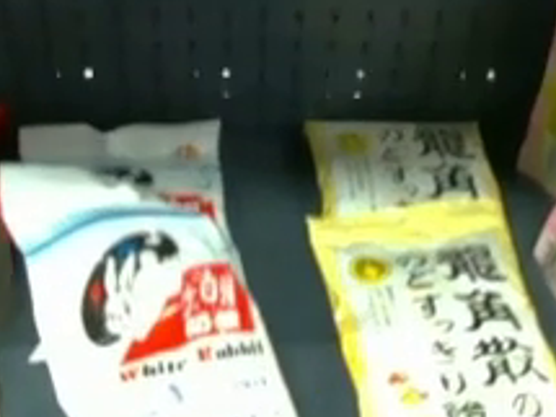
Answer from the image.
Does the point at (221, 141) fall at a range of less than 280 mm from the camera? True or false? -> False
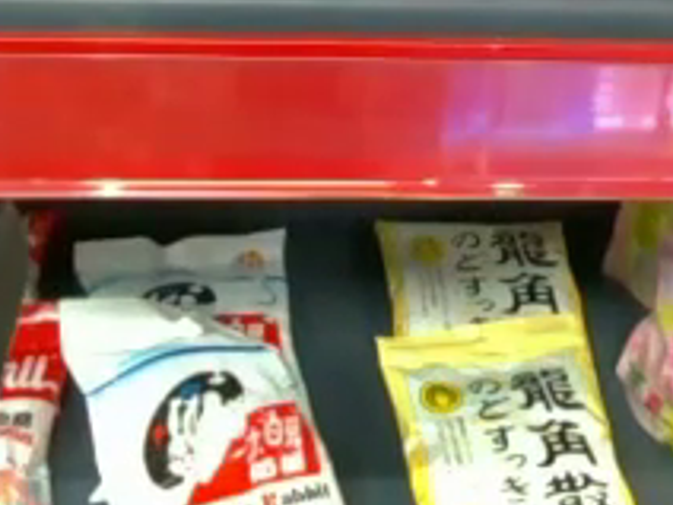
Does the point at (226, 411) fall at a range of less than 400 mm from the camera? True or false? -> False
